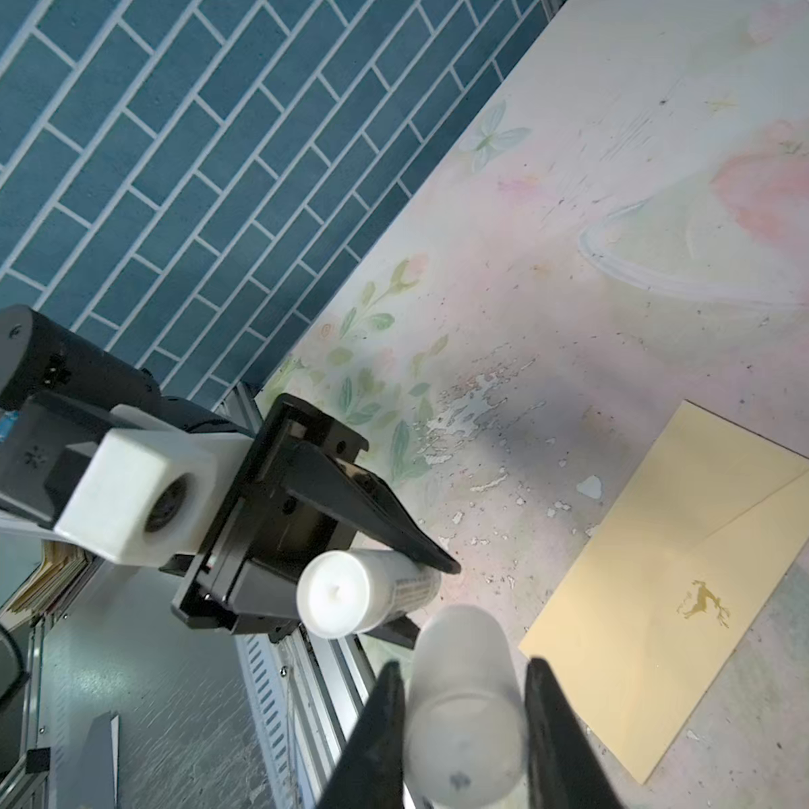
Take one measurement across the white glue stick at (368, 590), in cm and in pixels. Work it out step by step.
Real span ≈ 2.5 cm
Endpoints: (358, 549), (378, 625)
Apparent span = √((378 - 358)² + (625 - 549)²) = 79 px
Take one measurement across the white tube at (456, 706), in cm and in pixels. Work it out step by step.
Real span ≈ 2.1 cm
Endpoints: (407, 706), (523, 706)
Apparent span = 523 - 407 = 116 px
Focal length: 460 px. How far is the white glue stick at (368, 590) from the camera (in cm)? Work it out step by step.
Distance = focal length × real span / apparent span = 460 × 2.5 / 79 = 14.6 cm
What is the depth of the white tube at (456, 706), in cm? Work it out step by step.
Distance = focal length × real span / apparent span = 460 × 2.1 / 116 = 8.3 cm
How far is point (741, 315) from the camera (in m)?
0.36
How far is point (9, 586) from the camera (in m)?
0.72
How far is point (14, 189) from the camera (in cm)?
48.9
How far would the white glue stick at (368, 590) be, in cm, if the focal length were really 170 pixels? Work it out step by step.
Distance = focal length × real span / apparent span = 170 × 2.5 / 79 = 5.4 cm
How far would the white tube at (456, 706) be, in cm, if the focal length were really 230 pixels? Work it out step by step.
Distance = focal length × real span / apparent span = 230 × 2.1 / 116 = 4.2 cm
